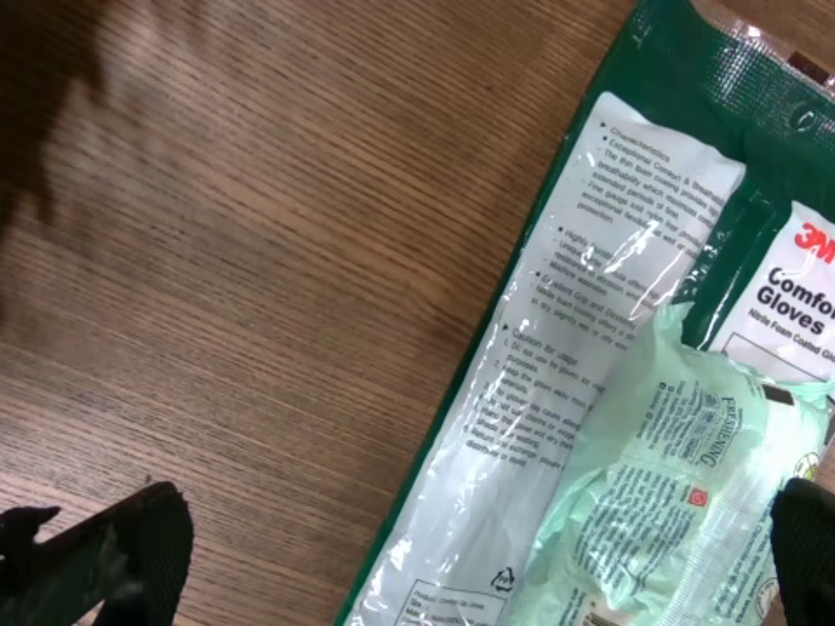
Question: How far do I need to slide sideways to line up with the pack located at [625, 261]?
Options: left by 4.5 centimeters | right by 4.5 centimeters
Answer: right by 4.5 centimeters

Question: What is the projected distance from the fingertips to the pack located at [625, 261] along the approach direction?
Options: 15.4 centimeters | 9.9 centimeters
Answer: 9.9 centimeters

